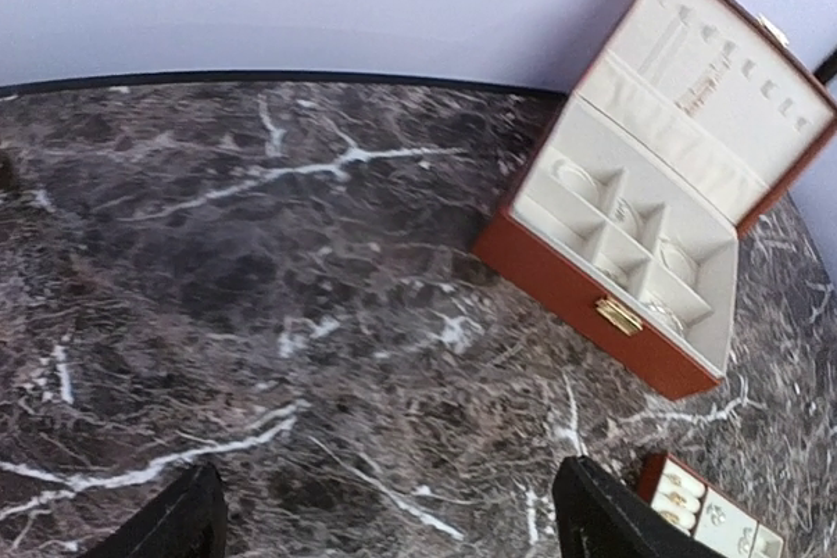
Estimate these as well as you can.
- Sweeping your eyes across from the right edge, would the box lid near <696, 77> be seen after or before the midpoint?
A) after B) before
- B
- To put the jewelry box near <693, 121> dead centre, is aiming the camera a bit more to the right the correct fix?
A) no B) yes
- B
